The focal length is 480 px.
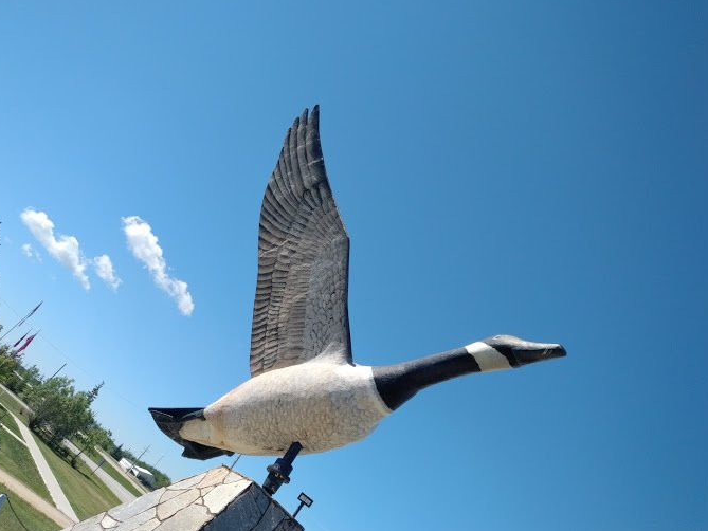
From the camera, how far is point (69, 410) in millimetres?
35843

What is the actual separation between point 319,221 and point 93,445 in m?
47.1

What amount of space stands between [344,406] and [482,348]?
1559mm

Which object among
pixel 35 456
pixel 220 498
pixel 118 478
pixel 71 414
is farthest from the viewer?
pixel 118 478

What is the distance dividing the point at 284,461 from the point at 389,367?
153 cm

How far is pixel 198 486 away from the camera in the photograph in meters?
4.83

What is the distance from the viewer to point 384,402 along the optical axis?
5.08 metres

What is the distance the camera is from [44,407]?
35.4m

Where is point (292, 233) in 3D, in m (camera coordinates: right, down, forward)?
(-0.86, -0.45, 6.63)

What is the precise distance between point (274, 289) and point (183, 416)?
2033 millimetres

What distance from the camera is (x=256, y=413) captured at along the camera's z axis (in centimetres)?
551

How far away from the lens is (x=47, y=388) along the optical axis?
3805 centimetres

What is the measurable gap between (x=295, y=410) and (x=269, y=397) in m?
0.41

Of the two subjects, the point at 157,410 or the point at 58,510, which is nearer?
the point at 157,410

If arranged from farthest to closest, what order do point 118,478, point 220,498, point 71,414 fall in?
point 118,478, point 71,414, point 220,498

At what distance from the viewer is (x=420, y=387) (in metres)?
5.18

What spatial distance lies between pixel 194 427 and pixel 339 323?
2390 millimetres

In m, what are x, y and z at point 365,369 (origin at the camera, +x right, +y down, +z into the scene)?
(0.12, 1.15, 5.29)

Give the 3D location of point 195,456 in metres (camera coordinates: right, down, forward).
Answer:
(-2.20, 2.64, 6.57)

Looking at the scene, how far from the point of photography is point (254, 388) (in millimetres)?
5666

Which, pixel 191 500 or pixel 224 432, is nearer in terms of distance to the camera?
pixel 191 500

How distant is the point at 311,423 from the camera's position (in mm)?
5150

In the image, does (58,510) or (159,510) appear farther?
(58,510)
